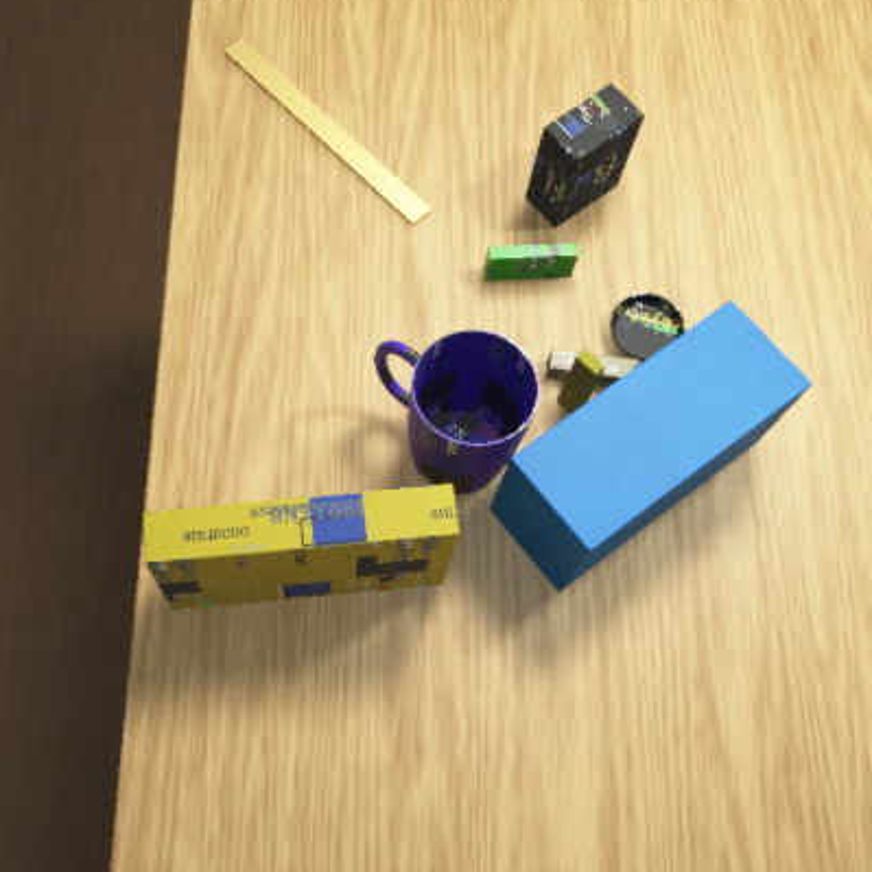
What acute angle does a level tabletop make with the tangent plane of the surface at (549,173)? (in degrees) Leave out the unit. 90
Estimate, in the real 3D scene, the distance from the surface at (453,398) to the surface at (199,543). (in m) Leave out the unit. 0.257
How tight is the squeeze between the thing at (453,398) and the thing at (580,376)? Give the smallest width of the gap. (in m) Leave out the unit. 0.048
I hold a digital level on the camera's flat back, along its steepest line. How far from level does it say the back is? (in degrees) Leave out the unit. 24
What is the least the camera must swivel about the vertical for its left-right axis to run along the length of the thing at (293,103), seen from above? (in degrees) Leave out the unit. 46
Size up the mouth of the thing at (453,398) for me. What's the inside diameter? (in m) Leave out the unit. 0.085
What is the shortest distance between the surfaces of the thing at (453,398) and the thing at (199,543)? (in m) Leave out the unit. 0.032
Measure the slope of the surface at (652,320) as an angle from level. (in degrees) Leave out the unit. 1
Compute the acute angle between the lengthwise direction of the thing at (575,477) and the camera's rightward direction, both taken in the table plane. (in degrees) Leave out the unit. 38
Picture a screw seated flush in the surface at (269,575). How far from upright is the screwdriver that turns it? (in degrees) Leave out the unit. 90
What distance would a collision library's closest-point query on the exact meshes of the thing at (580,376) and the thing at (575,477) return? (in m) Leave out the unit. 0.019
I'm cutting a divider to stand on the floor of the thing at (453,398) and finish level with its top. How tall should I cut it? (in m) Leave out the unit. 0.115
